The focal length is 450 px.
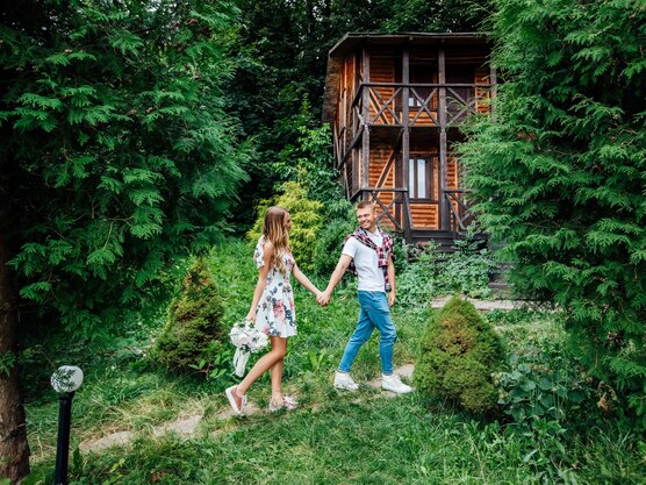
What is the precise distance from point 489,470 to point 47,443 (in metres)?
3.49

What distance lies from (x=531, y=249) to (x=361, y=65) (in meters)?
12.2

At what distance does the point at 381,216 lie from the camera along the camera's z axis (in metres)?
12.1

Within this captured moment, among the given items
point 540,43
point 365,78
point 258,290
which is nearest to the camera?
point 540,43

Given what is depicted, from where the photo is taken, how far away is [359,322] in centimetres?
436

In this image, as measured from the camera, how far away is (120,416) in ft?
13.3

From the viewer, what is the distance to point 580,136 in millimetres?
3051

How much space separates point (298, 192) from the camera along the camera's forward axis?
42.7ft

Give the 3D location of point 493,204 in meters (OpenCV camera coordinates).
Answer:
(1.32, -0.30, 3.46)

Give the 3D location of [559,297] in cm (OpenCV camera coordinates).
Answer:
(160, 37, 303)

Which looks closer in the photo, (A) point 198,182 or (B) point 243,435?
(A) point 198,182

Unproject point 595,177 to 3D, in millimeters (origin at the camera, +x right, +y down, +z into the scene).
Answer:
(1784, -426, 2920)

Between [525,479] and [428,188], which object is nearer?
[525,479]

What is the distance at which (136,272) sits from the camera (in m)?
2.70

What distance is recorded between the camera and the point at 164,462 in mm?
3040

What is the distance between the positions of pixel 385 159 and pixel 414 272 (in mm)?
6672

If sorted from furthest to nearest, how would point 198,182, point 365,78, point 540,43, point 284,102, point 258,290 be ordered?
point 284,102, point 365,78, point 258,290, point 540,43, point 198,182

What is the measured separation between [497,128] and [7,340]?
11.9ft

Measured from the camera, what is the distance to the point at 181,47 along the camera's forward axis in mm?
2710

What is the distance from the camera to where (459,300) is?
3.90 m

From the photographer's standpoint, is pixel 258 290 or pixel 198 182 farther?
pixel 258 290

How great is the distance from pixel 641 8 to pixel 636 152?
32.1 inches

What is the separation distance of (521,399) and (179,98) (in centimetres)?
305
